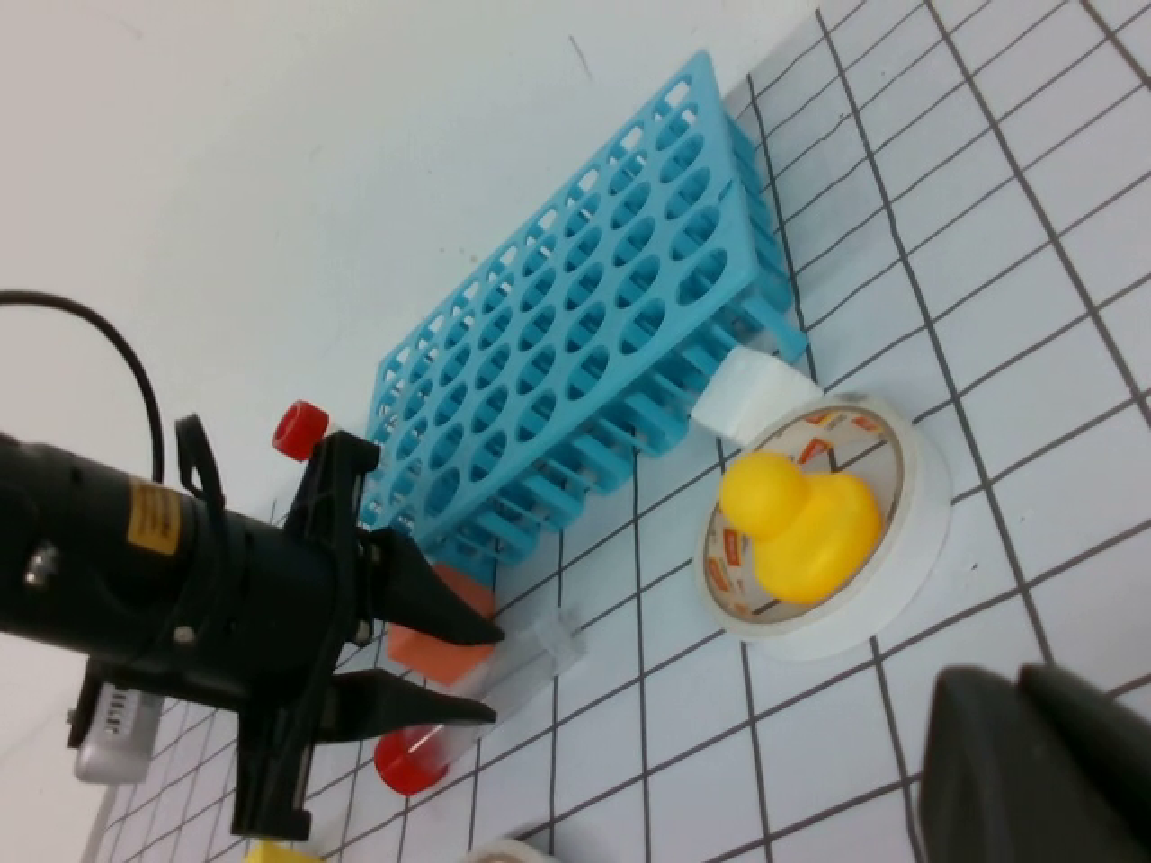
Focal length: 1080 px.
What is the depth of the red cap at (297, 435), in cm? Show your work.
True size: about 2.7 cm
Edge pixels: (287, 456), (313, 404)
Size in pixels = sqrt((313 - 287)^2 + (456 - 404)^2) = 58 px
Depth = focal length * true size / size in pixels = 1080 * 2.7 / 58 = 50.3 cm
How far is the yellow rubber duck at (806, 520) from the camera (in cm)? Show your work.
True size: about 4.7 cm
Edge pixels: (772, 453), (839, 585)
Size in pixels = sqrt((839 - 772)^2 + (585 - 453)^2) = 148 px
Depth = focal length * true size / size in pixels = 1080 * 4.7 / 148 = 34.3 cm
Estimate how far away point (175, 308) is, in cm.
73.8
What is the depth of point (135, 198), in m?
0.679
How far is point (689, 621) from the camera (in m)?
0.390
